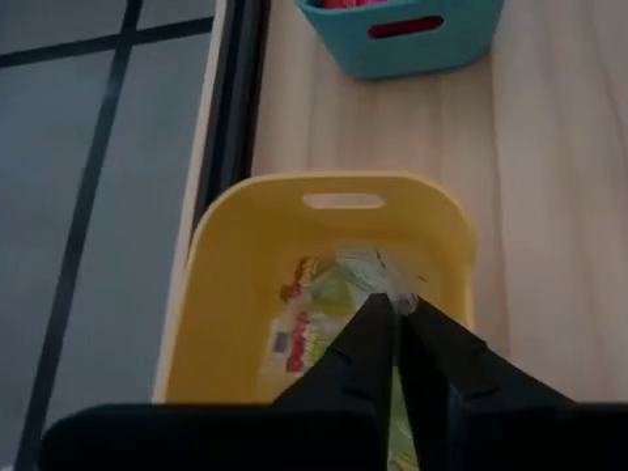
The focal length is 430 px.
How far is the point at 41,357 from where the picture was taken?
4.261 ft

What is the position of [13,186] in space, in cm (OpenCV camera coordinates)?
(-104.6, -17.1, 156.1)

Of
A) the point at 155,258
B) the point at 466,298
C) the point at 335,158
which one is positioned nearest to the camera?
the point at 466,298

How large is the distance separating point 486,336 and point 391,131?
0.111 m

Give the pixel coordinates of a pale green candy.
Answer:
[335, 300]

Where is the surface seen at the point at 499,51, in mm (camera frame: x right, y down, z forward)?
(96, -95, 211)

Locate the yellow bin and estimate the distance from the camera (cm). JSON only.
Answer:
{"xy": [230, 262], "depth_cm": 17.9}

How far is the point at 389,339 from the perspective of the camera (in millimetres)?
78

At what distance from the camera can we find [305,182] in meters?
0.161

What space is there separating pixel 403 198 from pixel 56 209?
1.571 metres

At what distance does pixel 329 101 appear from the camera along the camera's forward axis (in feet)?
0.774

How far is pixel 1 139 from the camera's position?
1.659 meters

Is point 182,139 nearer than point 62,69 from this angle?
Yes

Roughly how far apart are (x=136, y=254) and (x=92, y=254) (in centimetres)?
16.5

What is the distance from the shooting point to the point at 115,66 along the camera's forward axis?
1.586 m

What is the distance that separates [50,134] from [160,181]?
1.807 feet

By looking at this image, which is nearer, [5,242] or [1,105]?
[5,242]

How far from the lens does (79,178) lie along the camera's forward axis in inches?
57.88

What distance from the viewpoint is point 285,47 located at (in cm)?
25.8
